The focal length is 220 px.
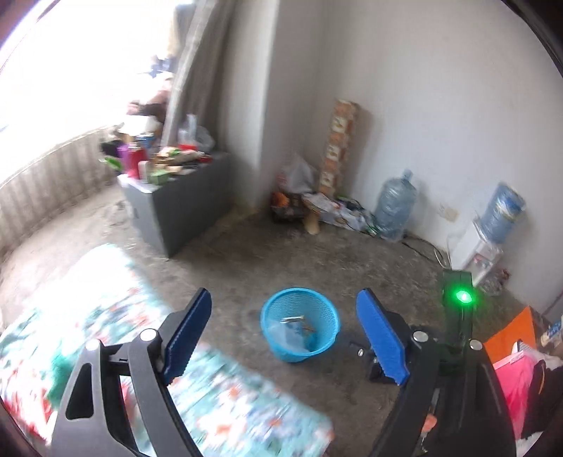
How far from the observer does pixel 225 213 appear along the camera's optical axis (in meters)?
1.365

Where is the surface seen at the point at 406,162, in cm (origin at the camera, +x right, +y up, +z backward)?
(87.5, 52.0, -127.8)

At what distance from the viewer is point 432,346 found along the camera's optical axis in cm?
6.3

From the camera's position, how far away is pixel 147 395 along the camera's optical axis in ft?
0.147

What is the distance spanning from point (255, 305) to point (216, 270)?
27.3cm

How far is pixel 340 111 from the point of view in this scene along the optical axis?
115.5 cm

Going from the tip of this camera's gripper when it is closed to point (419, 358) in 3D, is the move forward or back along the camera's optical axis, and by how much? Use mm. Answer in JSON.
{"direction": "back", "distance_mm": 71}

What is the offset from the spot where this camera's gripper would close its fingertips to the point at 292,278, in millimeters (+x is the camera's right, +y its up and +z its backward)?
(52, -173, -923)

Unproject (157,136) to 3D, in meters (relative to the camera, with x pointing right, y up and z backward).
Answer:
(-0.796, 0.640, -1.108)

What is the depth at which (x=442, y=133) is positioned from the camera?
3.366ft

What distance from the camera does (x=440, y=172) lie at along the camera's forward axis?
3.832 feet

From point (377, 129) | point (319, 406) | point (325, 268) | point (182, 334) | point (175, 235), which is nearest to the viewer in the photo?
point (182, 334)

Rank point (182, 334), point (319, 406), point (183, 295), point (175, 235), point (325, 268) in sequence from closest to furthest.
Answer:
1. point (182, 334)
2. point (319, 406)
3. point (183, 295)
4. point (175, 235)
5. point (325, 268)

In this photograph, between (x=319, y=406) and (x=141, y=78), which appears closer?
(x=319, y=406)

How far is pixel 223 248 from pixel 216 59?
1123 millimetres

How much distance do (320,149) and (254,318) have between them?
1.298 m

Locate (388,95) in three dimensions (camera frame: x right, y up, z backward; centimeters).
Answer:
(71.7, 94.4, -109.0)

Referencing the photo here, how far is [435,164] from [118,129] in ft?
7.143

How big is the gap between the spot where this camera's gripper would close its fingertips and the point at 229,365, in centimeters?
25.4

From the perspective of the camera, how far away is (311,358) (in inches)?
29.74

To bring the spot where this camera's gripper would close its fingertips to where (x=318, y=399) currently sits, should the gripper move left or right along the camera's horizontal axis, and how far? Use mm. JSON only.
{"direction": "right", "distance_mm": 135}

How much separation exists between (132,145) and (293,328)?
106.7cm

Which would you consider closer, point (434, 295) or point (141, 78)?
point (434, 295)

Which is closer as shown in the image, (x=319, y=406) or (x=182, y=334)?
(x=182, y=334)

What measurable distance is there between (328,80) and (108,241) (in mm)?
1839

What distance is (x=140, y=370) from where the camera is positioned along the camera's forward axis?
53mm

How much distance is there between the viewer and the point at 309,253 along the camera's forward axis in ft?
3.948
